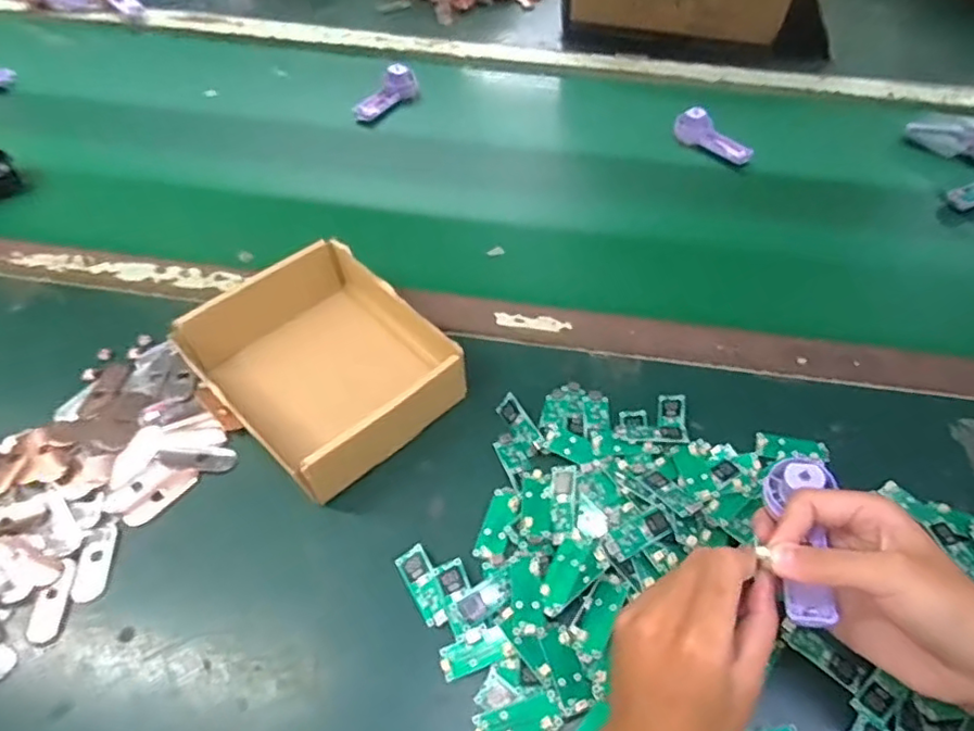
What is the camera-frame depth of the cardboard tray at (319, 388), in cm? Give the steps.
Edges: (253, 275), (396, 452)
True size across the line of sight ~ 16.9 cm
Apparent size = sqrt((396 - 253)**2 + (452 - 275)**2) = 228 px
Focal length ~ 640 px
Distance from the camera = focal length * true size / apparent size = 640 * 16.9 / 228 = 47.4 cm
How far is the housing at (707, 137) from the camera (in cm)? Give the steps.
Edges: (678, 114), (740, 167)
True size across the line of sight ~ 9.0 cm
Apparent size = sqrt((740 - 678)**2 + (167 - 114)**2) = 82 px
Distance from the camera = focal length * true size / apparent size = 640 * 9.0 / 82 = 70.2 cm
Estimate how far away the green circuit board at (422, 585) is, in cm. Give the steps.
Edges: (406, 550), (443, 622)
True size across the line of sight ~ 5.1 cm
Apparent size = sqrt((443 - 406)**2 + (622 - 550)**2) = 81 px
Distance from the camera = focal length * true size / apparent size = 640 * 5.1 / 81 = 40.3 cm
